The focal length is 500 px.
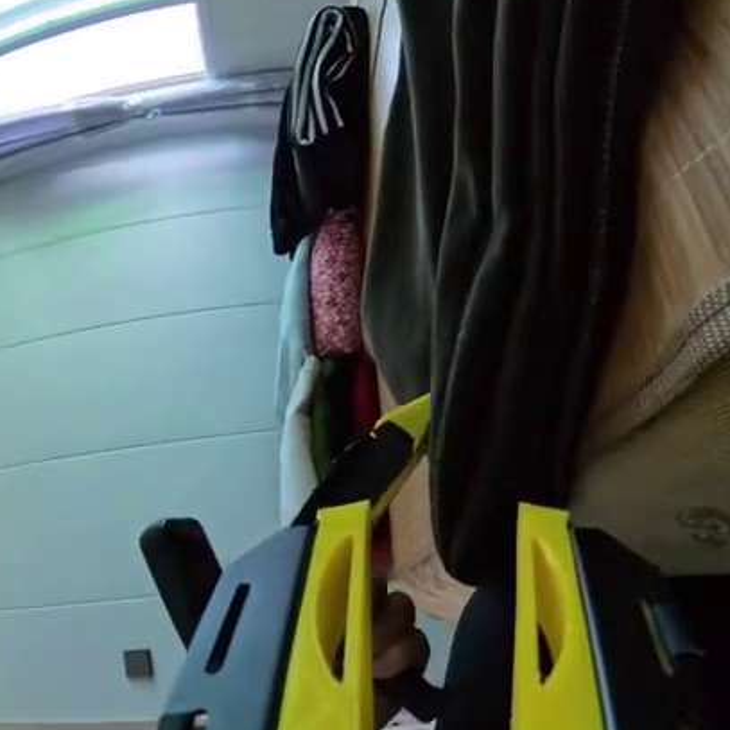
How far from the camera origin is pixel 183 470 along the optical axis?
2.09m

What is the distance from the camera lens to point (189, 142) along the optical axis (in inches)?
116.30

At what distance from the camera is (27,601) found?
1.79 meters

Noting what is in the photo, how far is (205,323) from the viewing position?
2425 millimetres

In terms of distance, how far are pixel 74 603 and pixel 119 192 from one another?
7.234 ft

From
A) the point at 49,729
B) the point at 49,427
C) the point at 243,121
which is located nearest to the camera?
the point at 49,729

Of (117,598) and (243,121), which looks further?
(243,121)

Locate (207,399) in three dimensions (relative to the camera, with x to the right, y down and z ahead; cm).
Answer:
(-70.7, 12.5, 224.6)

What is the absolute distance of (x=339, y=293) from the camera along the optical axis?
46.71 inches

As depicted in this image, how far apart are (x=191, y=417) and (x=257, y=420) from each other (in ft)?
0.99

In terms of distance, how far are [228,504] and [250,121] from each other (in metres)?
2.19

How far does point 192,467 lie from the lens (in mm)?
2098

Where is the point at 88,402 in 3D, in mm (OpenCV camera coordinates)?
(-1290, 97, 2225)

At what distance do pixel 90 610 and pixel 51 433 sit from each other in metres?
0.84

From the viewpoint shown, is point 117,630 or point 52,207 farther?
point 52,207

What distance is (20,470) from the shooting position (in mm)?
2065

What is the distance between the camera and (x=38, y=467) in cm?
207.4

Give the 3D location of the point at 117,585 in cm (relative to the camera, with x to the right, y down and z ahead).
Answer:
(-107.3, 83.1, 185.1)

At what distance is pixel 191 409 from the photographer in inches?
87.38

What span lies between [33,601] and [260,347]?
152.3cm

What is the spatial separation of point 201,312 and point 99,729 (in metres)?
1.91

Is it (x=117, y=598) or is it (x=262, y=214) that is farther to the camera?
(x=262, y=214)

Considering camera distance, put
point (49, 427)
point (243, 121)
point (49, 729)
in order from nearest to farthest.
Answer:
1. point (49, 729)
2. point (49, 427)
3. point (243, 121)
